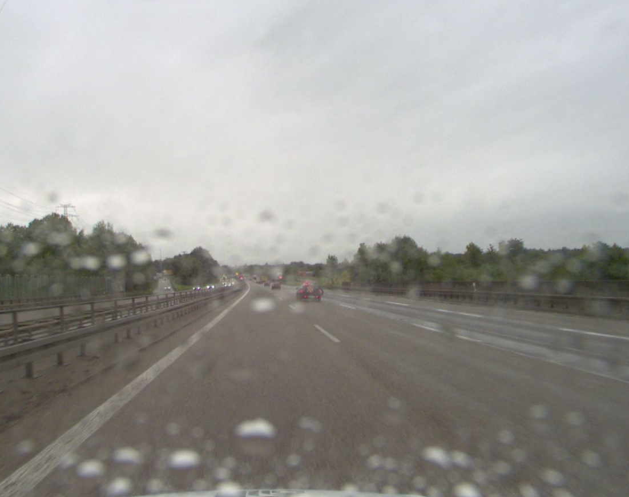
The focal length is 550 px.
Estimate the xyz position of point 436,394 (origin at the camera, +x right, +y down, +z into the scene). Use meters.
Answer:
(1.63, 1.99, 7.76)

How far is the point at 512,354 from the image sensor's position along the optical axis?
12.4 metres

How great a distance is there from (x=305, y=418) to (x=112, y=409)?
2.43 metres

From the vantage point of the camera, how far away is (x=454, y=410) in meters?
6.81

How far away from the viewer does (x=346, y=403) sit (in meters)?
7.12

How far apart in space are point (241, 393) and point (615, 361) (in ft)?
24.7

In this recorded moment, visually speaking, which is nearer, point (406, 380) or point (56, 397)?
point (56, 397)

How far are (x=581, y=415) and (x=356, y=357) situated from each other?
5521 mm

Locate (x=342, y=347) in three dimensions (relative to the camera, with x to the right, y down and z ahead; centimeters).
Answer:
(62, 242, 1379)

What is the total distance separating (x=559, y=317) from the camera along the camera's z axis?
80.7 ft

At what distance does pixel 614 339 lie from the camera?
50.5 feet

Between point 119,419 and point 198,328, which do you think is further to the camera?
point 198,328

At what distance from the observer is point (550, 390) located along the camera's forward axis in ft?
26.8

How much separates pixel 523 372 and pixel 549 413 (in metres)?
3.19

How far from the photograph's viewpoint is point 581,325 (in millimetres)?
20064

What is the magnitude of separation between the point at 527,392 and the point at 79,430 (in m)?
5.98

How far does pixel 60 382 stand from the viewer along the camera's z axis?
810 centimetres

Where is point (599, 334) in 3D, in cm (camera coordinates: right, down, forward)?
(802, 248, 1684)

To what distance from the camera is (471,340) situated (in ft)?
50.0

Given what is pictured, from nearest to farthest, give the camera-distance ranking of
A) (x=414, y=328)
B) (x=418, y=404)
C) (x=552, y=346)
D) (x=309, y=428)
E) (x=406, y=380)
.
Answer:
(x=309, y=428) < (x=418, y=404) < (x=406, y=380) < (x=552, y=346) < (x=414, y=328)

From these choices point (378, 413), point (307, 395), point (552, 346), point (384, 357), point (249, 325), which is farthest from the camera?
point (249, 325)

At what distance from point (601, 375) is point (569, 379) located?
81 cm
